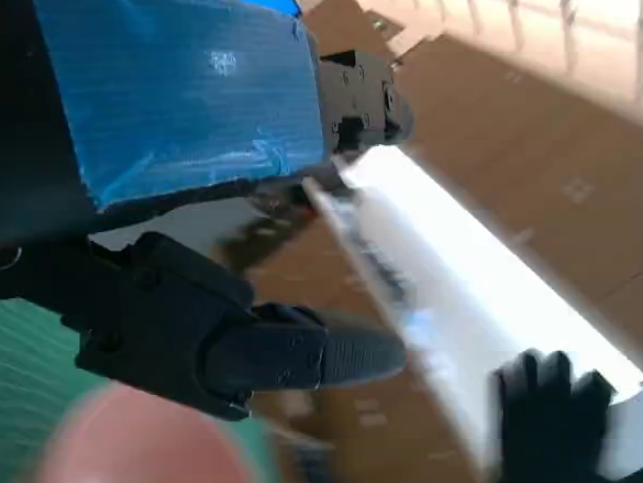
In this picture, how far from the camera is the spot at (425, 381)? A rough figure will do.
Somewhere near 196 cm.

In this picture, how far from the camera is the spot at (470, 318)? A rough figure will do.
Somewhere near 209 cm.

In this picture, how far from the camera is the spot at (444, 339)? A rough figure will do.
Somewhere near 209 cm.

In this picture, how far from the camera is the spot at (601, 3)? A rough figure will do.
Somewhere near 285 cm.

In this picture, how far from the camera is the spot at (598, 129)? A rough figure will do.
Somewhere near 210 cm.

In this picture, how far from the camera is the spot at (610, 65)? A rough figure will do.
Somewhere near 274 cm.

